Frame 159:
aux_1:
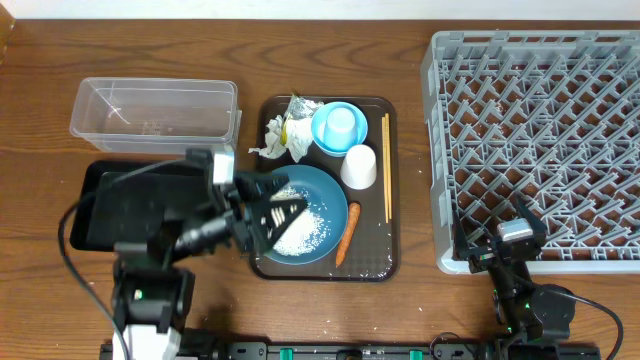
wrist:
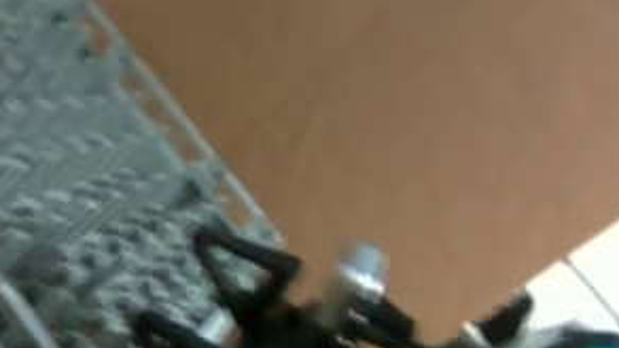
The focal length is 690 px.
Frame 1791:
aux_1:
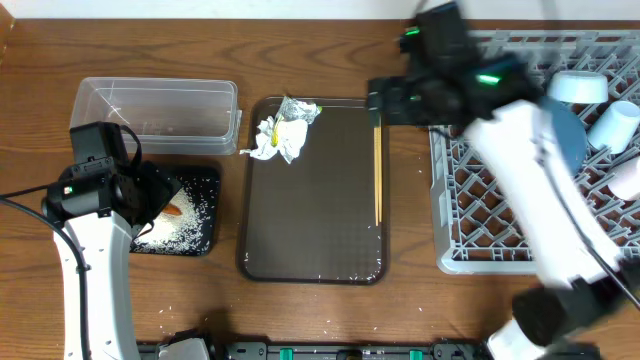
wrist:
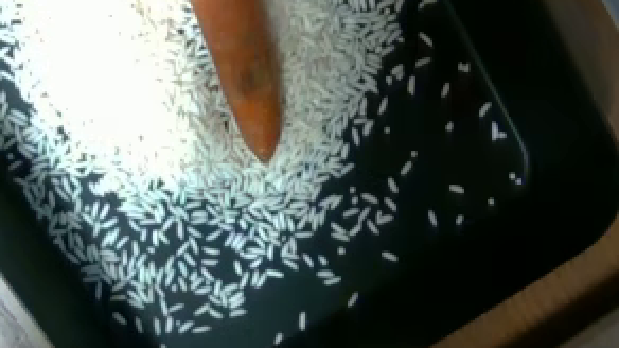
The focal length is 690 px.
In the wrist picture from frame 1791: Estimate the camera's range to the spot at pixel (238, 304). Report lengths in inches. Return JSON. {"answer_in": 10.1}
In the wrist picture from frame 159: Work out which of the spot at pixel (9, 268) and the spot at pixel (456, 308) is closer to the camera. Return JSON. {"answer": "spot at pixel (9, 268)"}
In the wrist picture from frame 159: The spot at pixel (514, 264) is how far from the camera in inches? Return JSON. {"answer_in": 38.8}
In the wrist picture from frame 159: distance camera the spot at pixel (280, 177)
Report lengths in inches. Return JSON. {"answer_in": 40.2}
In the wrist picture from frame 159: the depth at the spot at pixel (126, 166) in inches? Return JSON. {"answer_in": 30.1}
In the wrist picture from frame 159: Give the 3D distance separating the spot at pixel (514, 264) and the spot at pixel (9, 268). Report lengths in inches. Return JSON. {"answer_in": 27.2}
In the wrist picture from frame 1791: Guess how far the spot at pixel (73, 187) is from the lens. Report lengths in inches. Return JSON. {"answer_in": 9.3}
